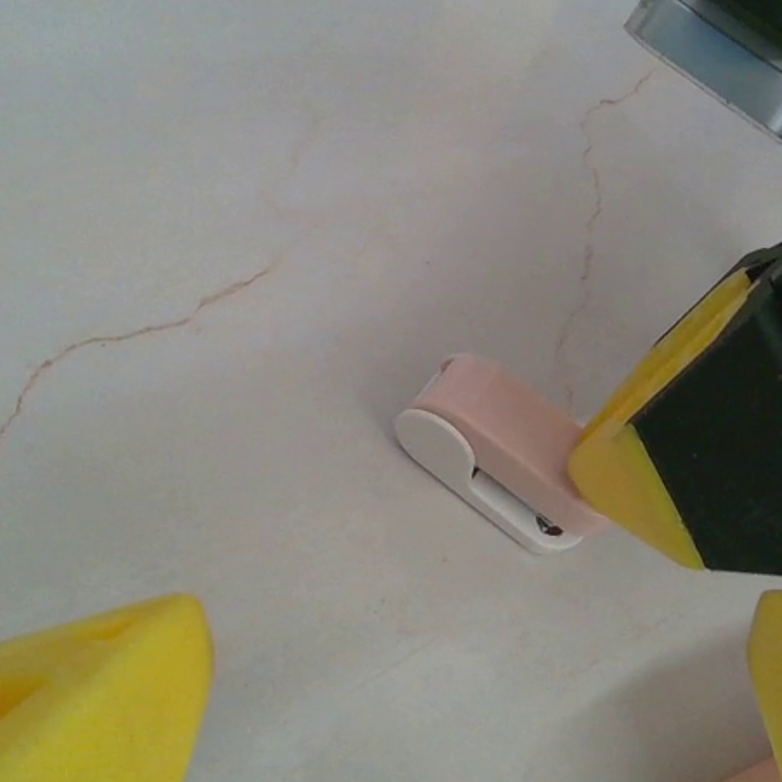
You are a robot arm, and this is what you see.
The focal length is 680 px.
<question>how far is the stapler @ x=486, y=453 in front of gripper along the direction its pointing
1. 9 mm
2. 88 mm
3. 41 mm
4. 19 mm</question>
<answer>2.</answer>
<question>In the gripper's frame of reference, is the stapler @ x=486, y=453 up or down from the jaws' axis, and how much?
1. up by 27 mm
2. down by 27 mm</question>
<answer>2.</answer>
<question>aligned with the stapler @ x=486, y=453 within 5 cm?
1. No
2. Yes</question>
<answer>2.</answer>
